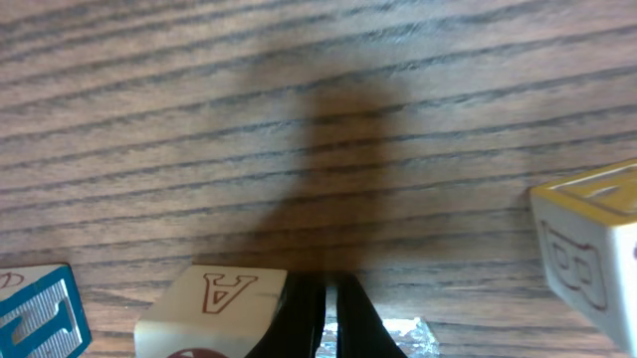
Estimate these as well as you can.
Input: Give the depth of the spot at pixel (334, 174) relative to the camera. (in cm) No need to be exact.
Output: 9 cm.
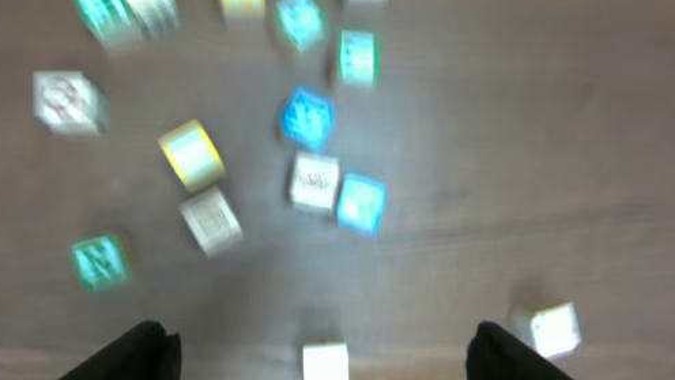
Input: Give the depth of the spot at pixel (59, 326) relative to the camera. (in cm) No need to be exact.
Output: 30 cm.
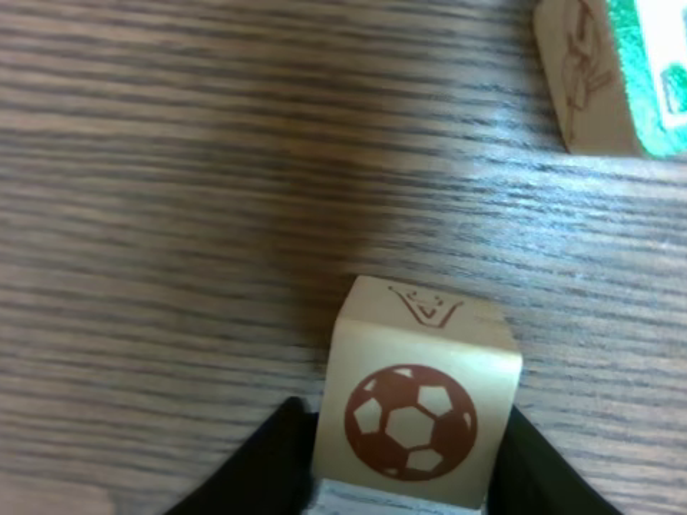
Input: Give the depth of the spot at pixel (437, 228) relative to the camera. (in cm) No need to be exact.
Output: 10 cm.
